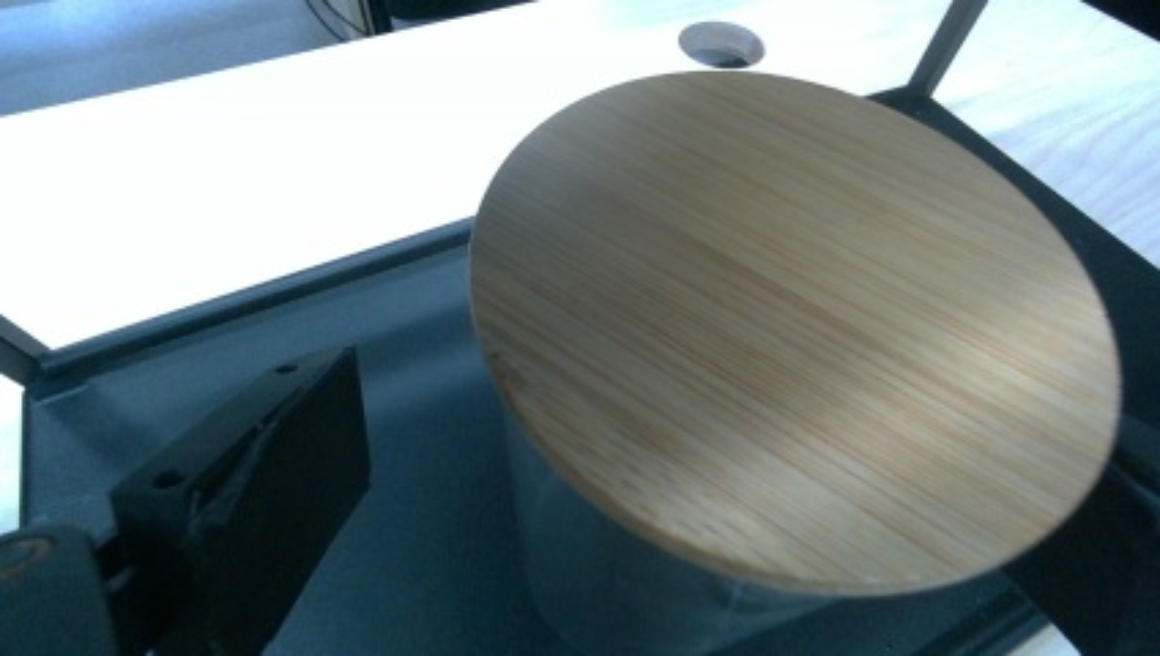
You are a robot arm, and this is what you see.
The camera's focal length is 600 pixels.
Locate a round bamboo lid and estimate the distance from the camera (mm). (794, 329), 59 millimetres
